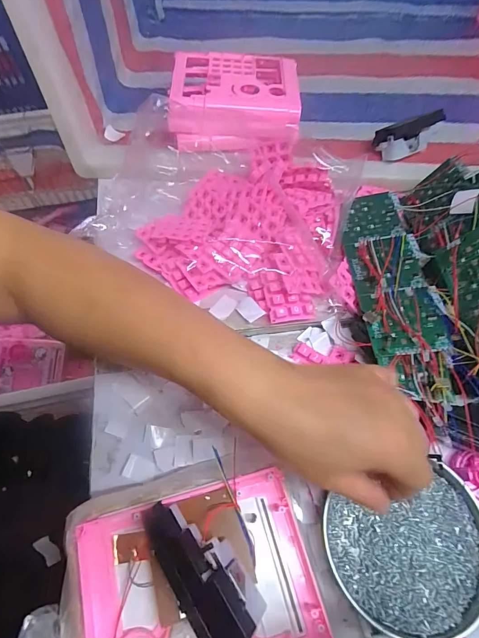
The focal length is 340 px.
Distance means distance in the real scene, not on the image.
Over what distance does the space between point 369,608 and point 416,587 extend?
0.136 feet

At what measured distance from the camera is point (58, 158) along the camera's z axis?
104.0 centimetres

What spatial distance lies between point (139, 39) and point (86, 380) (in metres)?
0.59

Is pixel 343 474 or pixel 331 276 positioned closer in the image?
pixel 343 474

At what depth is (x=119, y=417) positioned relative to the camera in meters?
0.32

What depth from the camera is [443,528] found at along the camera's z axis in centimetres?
29.1

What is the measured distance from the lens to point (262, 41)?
626mm

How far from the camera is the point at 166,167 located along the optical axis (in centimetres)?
45.9

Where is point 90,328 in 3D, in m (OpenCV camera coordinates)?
(-0.102, 0.008, 0.229)

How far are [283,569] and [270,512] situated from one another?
0.04m

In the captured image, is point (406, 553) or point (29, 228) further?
point (406, 553)

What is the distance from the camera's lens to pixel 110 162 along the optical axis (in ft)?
1.54

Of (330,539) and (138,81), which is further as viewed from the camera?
(138,81)

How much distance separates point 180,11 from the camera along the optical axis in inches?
26.19

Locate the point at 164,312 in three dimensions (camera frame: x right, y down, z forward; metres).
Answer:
(-0.052, -0.003, 0.231)

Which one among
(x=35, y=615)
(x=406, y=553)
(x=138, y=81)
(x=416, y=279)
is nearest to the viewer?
(x=35, y=615)

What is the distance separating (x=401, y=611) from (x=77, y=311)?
0.33m

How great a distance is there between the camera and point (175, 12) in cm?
66.6

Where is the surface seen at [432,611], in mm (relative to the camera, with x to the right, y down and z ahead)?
(147, 224, 254)

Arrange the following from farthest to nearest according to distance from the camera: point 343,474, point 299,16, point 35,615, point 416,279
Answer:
1. point 299,16
2. point 416,279
3. point 35,615
4. point 343,474

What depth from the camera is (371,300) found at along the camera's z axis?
0.36 meters

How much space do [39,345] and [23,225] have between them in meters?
0.65

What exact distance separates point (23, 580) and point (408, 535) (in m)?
0.36
